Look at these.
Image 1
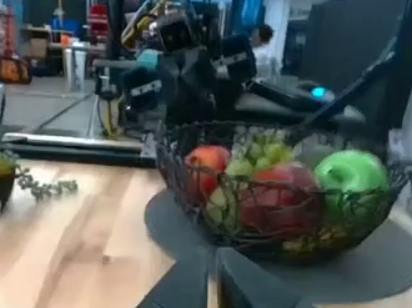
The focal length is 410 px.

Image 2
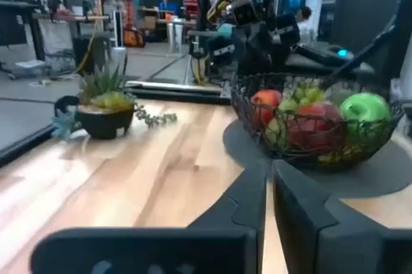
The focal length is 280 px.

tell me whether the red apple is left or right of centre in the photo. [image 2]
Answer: right
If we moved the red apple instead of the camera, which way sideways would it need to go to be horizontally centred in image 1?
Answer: left
